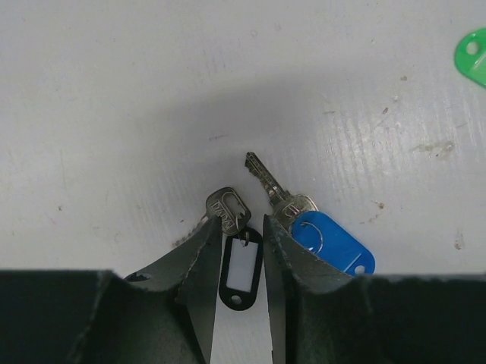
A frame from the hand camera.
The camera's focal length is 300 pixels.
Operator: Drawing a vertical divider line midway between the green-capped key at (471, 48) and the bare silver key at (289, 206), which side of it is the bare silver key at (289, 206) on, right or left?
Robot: left
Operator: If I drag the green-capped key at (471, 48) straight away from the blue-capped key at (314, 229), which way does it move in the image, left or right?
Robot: right
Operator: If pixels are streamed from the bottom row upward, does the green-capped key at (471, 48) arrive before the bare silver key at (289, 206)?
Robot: no
